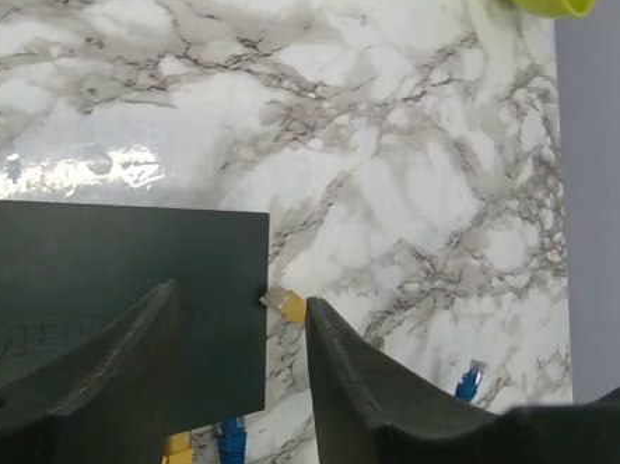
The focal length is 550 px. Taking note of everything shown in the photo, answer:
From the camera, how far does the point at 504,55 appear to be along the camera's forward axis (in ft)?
1.67

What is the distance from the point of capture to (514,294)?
1.753 ft

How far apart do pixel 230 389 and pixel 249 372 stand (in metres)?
0.01

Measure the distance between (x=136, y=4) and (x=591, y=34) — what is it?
0.53 metres

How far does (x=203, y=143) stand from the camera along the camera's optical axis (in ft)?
0.89

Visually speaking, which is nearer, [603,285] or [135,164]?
[135,164]

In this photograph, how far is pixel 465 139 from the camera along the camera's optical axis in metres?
0.46

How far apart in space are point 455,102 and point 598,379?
16.57 inches

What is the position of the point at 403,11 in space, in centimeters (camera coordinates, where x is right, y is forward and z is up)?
(6.5, 39.4, 15.5)

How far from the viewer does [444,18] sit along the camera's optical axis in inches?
17.10

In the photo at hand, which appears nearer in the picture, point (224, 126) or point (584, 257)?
point (224, 126)

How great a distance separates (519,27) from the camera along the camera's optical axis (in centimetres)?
53.1

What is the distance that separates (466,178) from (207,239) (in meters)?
0.28

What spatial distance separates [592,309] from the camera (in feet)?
2.16

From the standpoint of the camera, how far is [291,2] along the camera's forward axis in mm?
314

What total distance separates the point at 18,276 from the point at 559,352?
58.5cm

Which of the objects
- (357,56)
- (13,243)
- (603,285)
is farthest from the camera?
(603,285)

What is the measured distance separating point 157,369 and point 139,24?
0.19m

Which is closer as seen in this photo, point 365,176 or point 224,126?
point 224,126

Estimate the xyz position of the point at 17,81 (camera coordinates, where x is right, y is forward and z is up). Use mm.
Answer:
(-115, 206, 59)

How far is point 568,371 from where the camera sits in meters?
0.64

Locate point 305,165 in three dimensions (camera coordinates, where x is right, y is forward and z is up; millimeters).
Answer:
(-3, 326, 39)

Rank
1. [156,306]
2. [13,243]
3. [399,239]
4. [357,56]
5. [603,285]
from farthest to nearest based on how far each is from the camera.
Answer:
[603,285] > [399,239] > [357,56] > [13,243] > [156,306]
